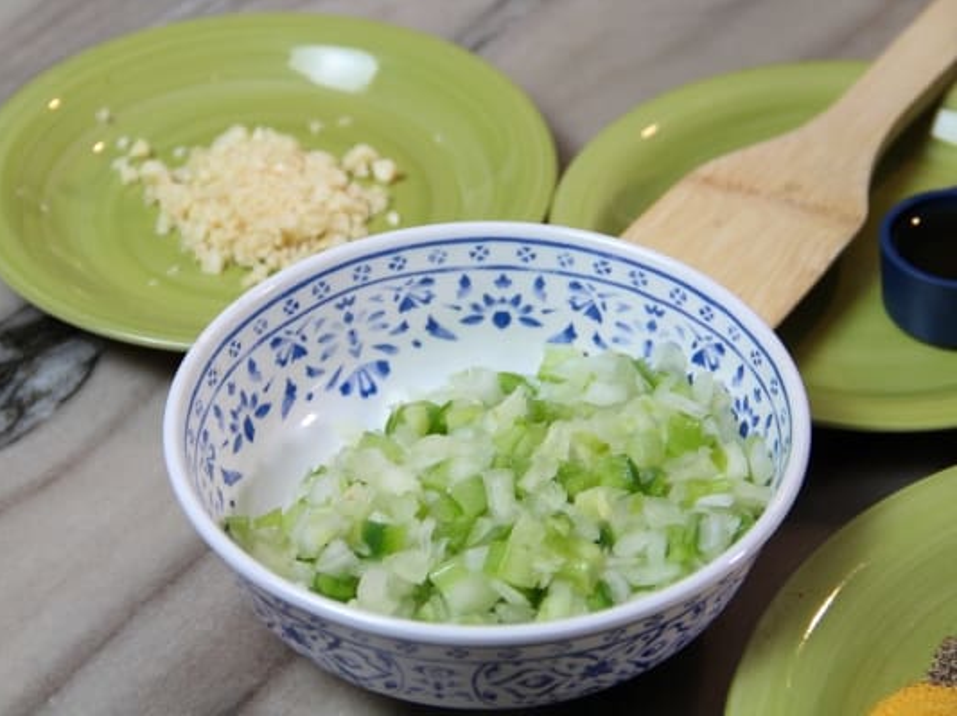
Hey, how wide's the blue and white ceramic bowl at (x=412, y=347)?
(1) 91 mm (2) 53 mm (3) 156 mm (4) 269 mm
3
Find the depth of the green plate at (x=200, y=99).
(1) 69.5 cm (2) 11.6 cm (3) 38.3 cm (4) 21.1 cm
1
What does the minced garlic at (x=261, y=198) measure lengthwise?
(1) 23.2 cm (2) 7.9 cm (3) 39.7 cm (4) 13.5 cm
2
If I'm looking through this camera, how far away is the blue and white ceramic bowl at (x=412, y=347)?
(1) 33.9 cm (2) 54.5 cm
2
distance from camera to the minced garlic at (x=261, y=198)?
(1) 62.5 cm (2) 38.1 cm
1
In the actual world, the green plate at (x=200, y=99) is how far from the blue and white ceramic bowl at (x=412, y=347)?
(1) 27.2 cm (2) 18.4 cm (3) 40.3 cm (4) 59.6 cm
2
